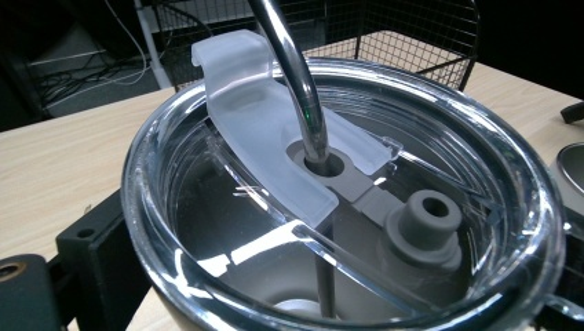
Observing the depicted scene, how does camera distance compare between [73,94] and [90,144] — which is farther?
[73,94]

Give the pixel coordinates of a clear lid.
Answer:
(345,207)

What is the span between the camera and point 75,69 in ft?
6.649

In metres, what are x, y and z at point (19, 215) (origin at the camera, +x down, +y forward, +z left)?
(0.052, 0.308, 0.282)

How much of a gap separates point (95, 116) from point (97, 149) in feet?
0.294

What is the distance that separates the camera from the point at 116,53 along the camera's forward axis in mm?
2030

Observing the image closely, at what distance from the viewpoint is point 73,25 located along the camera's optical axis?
6.209 feet

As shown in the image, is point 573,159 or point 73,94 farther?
point 73,94

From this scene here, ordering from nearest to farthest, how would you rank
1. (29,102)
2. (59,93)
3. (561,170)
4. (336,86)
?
(336,86) → (561,170) → (29,102) → (59,93)

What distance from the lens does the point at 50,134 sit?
0.414 meters

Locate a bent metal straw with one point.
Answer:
(292, 76)

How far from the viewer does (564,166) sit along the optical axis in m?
0.219

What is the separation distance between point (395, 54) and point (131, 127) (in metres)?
0.526

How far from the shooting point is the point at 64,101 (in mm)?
1720

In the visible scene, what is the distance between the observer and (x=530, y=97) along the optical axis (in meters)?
0.484

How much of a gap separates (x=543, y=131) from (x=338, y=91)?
42.4cm

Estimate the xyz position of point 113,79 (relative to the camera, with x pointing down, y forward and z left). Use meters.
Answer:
(-0.561, 1.927, 1.158)

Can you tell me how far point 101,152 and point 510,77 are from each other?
0.672 m

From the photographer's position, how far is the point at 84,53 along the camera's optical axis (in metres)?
2.010
